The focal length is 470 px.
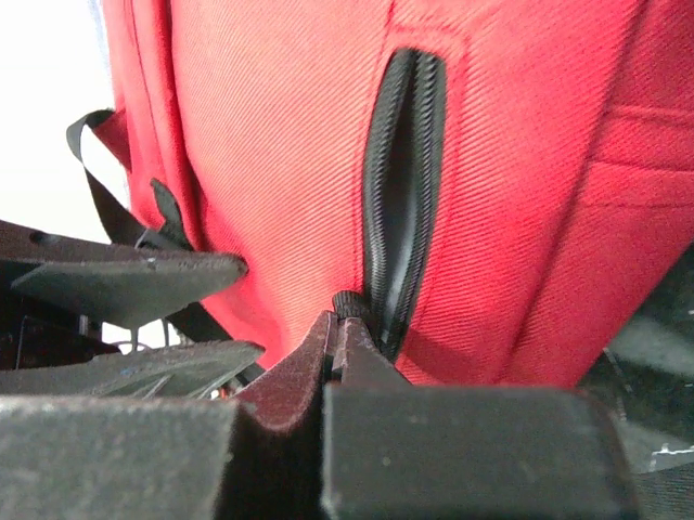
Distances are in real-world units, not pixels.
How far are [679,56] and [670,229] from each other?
4.2cm

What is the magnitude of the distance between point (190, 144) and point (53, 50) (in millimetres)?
533

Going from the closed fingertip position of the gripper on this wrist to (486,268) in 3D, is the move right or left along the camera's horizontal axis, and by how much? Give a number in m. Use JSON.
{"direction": "right", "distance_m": 0.037}

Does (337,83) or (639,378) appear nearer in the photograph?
(337,83)

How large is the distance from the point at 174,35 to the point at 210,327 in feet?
0.515

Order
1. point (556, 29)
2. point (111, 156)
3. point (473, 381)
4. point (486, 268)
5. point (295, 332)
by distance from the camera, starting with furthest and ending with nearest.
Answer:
point (111, 156) → point (295, 332) → point (473, 381) → point (486, 268) → point (556, 29)

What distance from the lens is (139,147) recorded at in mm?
230

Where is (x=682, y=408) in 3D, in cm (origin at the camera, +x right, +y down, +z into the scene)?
(11.1, 4.9, 14.9)

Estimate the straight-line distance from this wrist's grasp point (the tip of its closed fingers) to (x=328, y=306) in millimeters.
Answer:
13

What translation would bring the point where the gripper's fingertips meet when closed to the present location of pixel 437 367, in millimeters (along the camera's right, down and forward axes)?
(29, 13, -10)

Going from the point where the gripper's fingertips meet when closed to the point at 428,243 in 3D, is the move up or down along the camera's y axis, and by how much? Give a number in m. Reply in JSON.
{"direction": "up", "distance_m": 0.023}

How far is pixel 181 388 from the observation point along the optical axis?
18.8 centimetres

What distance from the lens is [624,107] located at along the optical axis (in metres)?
0.090

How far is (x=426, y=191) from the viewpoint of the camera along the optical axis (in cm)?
11.5

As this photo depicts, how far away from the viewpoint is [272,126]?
0.147 m

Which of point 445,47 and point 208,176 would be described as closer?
point 445,47

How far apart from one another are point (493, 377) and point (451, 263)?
44mm

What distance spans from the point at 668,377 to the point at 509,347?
65mm

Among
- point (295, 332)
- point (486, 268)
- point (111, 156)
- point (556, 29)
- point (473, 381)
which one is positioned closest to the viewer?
point (556, 29)

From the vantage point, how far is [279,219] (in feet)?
0.531

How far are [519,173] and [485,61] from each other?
25 millimetres

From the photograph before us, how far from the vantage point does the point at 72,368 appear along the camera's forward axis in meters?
0.163

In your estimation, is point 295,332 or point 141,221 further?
point 141,221

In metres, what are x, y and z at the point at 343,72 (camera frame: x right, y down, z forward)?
(-0.001, -0.047, 0.117)

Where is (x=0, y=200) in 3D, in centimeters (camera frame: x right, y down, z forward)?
(-44.7, -7.6, 61.8)

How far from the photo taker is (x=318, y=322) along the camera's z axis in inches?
5.10

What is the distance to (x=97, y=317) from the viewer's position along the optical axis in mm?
219
